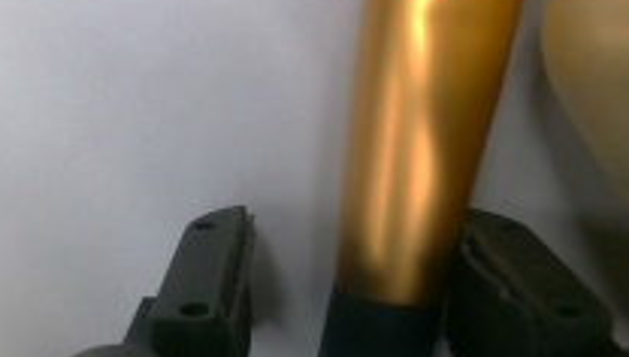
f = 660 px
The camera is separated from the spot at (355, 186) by 9.6 centimeters.
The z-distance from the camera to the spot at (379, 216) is 9.4 centimeters.
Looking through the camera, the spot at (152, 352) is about 6.8 centimeters away.
